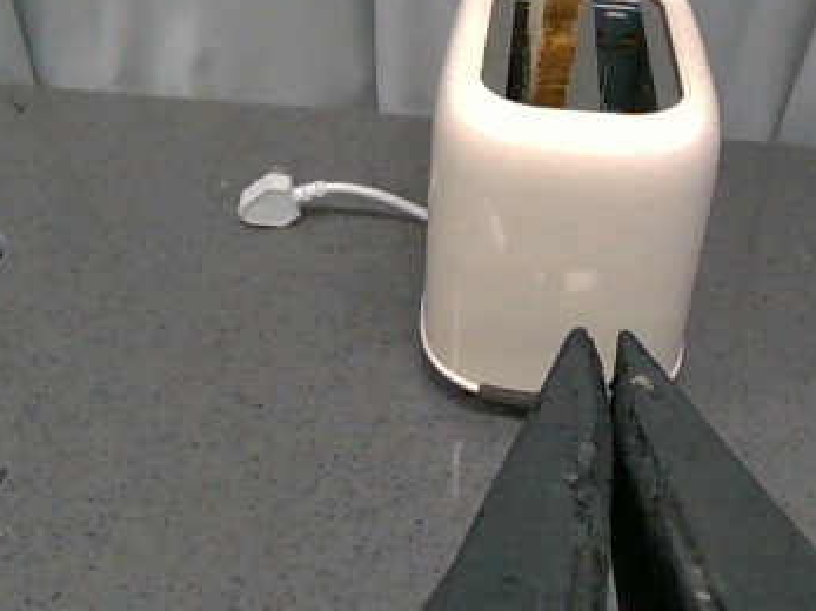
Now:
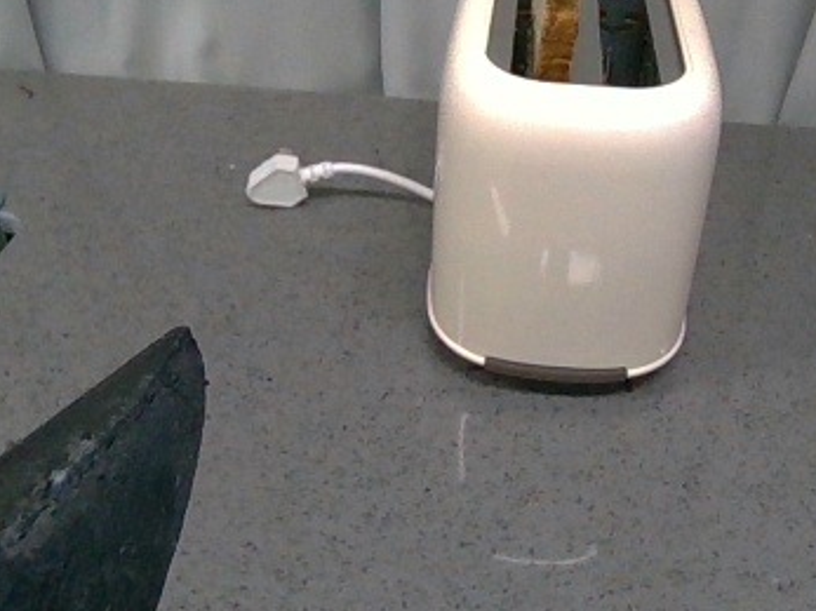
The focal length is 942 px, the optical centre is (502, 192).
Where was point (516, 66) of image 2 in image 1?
[511, 88]
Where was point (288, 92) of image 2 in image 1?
[281, 107]
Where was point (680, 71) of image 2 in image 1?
[678, 96]
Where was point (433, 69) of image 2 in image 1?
[429, 85]
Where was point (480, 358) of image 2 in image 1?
[474, 385]
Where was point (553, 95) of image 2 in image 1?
[549, 120]
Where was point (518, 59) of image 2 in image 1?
[514, 80]
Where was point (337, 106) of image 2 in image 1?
[331, 122]
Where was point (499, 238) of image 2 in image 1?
[493, 265]
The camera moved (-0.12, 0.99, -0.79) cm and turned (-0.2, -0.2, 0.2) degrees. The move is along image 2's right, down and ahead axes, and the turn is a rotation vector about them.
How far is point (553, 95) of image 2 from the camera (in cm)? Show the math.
Same point in image 1: (549, 120)
Lens distortion: small
Without the rotation = (549, 120) rotated by (0.2, 0.2, -0.2) degrees = (552, 117)
Disparity in y = 117 - 95 = 22 px
Pixels from centre = 117 - 192 = -75 px
Depth = (focal length × move down - pixels from centre × move ahead) / disparity = (942 × 0.99 - (-75) × (-0.79)) / 22 = (932.58 - 59.25) / 22 = 873.33 / 22 = 39.7 cm
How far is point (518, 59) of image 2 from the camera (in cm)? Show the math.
Same point in image 1: (514, 80)
Lens distortion: small
Without the rotation = (514, 80) rotated by (0.2, 0.2, -0.2) degrees = (517, 77)
Disparity in y = 77 - 59 = 18 px
Pixels from centre = 77 - 192 = -115 px
Depth = (focal length × move down - pixels from centre × move ahead) / disparity = (942 × 0.99 - (-115) × (-0.79)) / 18 = (932.58 - 90.85) / 18 = 841.73 / 18 = 46.8 cm
